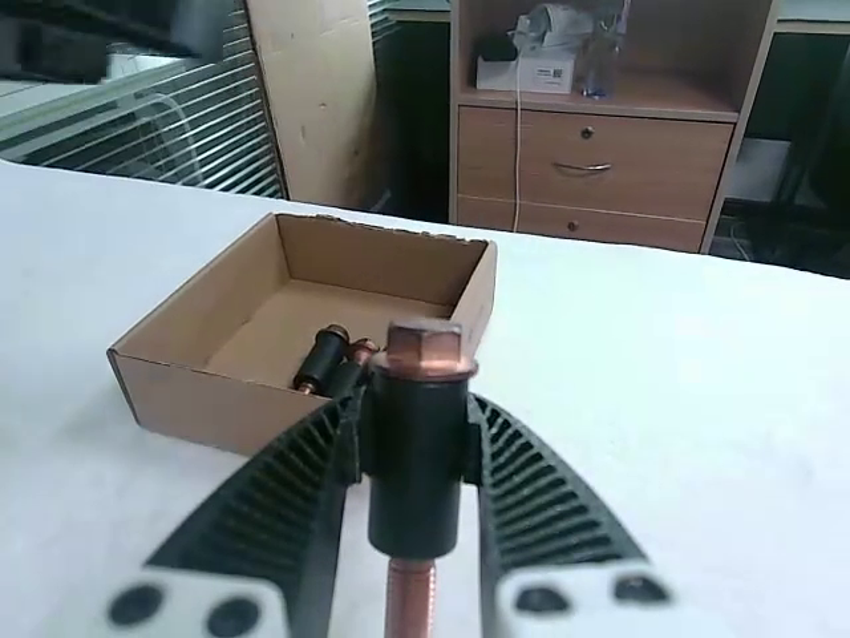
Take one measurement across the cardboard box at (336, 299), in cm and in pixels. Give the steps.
True size ≈ 19.9 cm
Opposite edges: (125, 397), (464, 240)
Size in the image = √((464 - 125)² + (397 - 240)²) = 374 px
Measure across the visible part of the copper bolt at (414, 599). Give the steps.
True size ≈ 1.0 cm
Opposite edges: (386, 598), (433, 600)
Size in the image = √((433 - 386)² + (600 - 598)²) = 47 px
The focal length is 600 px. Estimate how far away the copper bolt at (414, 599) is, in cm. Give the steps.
Distance from the camera = focal length × true size / size in the image = 600 × 1.0 / 47 = 12.8 cm
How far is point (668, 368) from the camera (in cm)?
34.8
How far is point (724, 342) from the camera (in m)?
0.369
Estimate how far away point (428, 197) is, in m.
2.276
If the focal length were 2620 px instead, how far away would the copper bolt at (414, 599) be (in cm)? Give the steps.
Distance from the camera = focal length × true size / size in the image = 2620 × 1.0 / 47 = 55.7 cm
